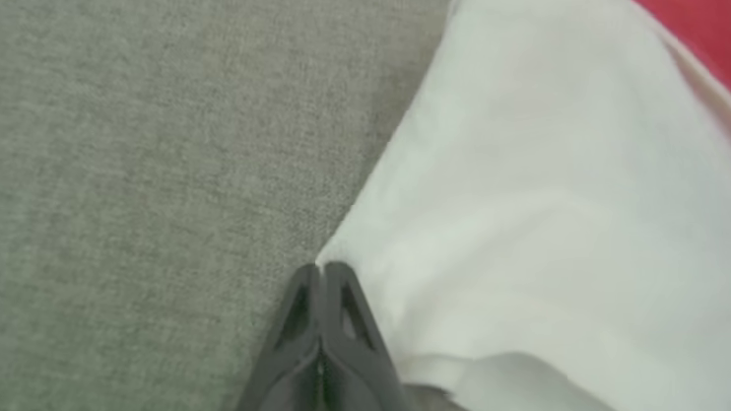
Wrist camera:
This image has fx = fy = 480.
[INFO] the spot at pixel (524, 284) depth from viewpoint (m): 0.101
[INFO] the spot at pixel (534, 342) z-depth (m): 0.095
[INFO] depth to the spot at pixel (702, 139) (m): 0.113
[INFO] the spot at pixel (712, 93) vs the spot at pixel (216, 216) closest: spot at pixel (216, 216)
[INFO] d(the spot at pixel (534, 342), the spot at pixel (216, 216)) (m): 0.066
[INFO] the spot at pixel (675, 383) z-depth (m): 0.100
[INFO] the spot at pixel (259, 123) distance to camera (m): 0.108
